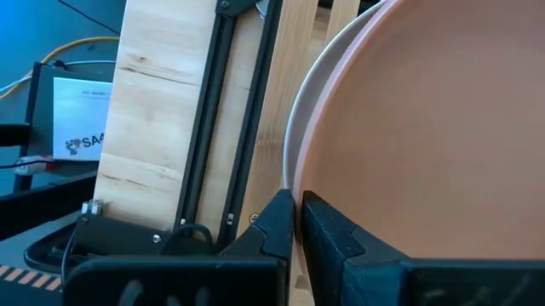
Who's closer to the camera, pixel <142, 228> or pixel <71, 154>?
Pixel <142, 228>, by the look of it.
Give the depth of pixel <83, 107> relative to the camera. Use inches.
Looks like 41.6 in.
Who's farther from the camera here, pixel <401, 65> or pixel <220, 206>?
I'd go with pixel <220, 206>.
Give me the depth of pixel <211, 104>. Use inches.
About 12.9 in from the camera.
